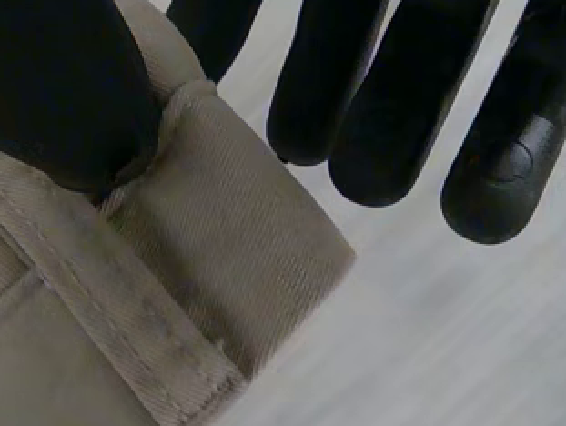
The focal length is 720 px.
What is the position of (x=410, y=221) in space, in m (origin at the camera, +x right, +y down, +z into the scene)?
(0.095, 0.006, 0.541)

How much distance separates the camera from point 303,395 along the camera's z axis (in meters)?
0.533

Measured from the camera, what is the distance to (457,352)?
518 mm

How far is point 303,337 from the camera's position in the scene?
540 millimetres

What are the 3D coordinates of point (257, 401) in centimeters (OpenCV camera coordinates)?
(-1.9, 14.2, 53.8)

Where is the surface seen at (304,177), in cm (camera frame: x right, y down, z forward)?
(1.7, -2.7, 56.0)

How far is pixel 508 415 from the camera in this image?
50.4cm

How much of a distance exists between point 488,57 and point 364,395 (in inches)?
10.65

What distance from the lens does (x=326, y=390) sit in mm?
530

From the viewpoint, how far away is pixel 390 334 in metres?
0.529

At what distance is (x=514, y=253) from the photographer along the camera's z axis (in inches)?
20.59

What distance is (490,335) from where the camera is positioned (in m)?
0.516

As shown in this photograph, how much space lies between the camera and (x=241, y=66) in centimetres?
58.8
